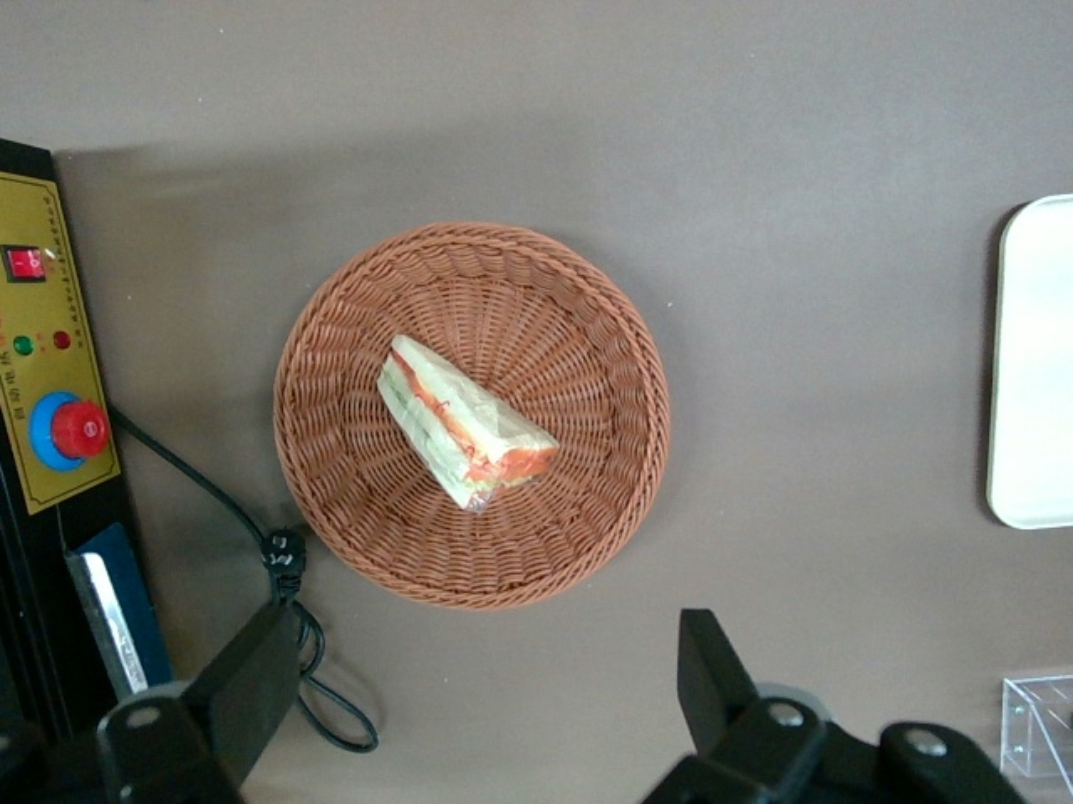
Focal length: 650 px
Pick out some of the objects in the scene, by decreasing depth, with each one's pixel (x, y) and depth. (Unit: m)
1. clear plastic box: [1036, 726], 0.583 m
2. white tray: [1030, 479], 0.531 m
3. brown wicker basket: [520, 312], 0.499 m
4. black yellow control box: [62, 486], 0.464 m
5. wrapped sandwich: [475, 444], 0.413 m

